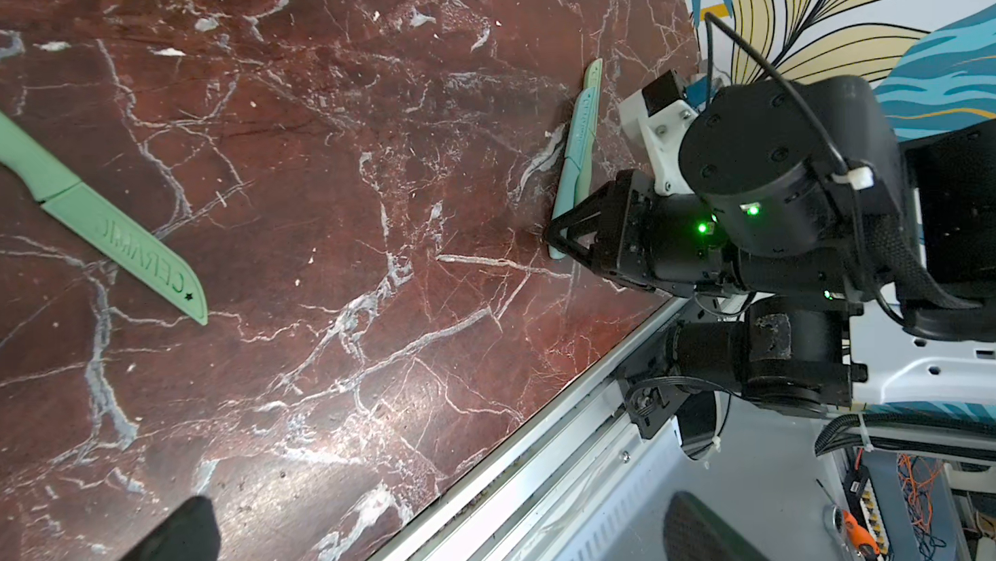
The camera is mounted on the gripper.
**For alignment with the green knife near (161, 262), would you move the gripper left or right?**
Left

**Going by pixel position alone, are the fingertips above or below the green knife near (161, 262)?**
Below

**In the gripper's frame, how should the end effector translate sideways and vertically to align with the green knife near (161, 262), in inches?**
Left: 5.5 in, down: 0.8 in

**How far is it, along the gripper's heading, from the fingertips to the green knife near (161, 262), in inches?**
5.6 in

